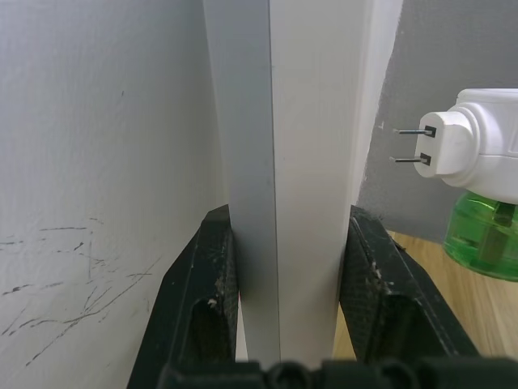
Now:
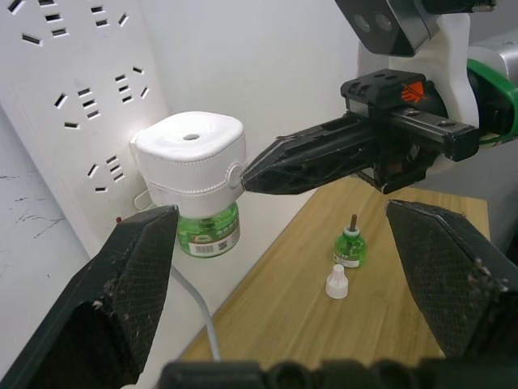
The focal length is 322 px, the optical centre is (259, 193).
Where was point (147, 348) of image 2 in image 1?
on the gripper
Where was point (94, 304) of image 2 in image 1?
on the gripper
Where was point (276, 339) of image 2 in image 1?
out of view
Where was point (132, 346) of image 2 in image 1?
on the gripper
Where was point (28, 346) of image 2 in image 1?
on the gripper
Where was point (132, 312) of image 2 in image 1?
on the gripper
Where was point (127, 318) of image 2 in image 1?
on the gripper
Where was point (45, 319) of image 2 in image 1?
on the gripper
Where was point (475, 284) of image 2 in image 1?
on the gripper
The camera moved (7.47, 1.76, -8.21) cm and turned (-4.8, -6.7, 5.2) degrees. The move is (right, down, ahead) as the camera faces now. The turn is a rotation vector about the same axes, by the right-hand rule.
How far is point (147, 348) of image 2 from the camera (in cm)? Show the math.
Same point in image 1: it moves with the camera, so can't triangulate
Depth: about 7.5 cm
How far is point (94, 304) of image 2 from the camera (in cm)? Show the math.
Same point in image 1: it moves with the camera, so can't triangulate
Depth: about 5.9 cm
